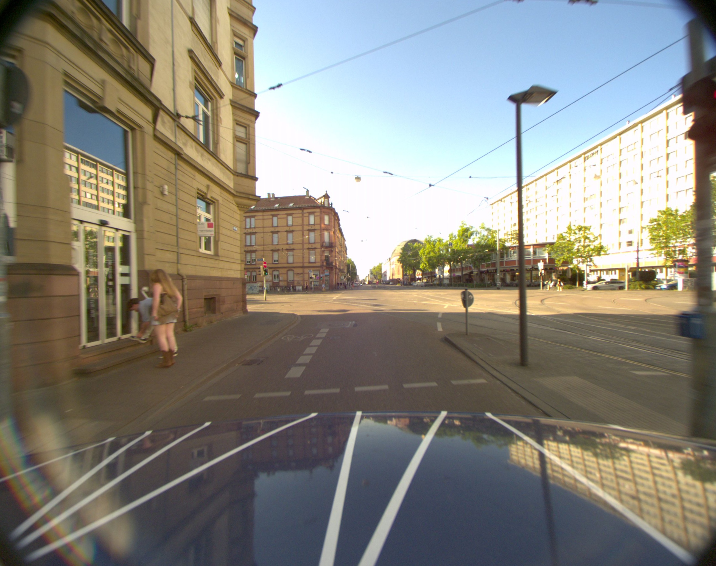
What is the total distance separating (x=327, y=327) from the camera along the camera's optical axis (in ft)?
30.6

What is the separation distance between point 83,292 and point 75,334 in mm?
735

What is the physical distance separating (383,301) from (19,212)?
68.7 ft

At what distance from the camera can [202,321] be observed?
348 inches

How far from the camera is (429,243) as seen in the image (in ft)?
252

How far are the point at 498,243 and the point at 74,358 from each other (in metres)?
49.6

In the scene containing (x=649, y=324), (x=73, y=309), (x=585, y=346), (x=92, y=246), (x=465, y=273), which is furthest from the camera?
(x=465, y=273)

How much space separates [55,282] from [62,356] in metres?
1.11

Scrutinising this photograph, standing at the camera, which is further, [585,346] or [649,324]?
[649,324]

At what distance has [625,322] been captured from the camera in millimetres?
11792

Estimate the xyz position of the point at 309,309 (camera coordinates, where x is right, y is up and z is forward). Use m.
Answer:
(-3.02, -1.42, 15.32)

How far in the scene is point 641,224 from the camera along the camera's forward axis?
57181 mm

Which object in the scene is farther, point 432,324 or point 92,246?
point 432,324

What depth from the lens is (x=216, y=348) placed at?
249 inches

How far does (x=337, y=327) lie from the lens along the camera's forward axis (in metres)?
9.38

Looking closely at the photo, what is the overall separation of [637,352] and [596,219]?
281 ft

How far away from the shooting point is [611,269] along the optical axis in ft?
203

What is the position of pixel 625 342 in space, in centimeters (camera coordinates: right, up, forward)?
(794, -170, 750)

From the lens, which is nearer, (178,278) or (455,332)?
(178,278)

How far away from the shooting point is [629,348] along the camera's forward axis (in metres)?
6.98

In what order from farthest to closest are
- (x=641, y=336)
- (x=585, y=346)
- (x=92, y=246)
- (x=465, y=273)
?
1. (x=465, y=273)
2. (x=641, y=336)
3. (x=585, y=346)
4. (x=92, y=246)

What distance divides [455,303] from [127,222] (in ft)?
75.1

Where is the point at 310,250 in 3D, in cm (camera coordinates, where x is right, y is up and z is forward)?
(-972, 696, 5007)
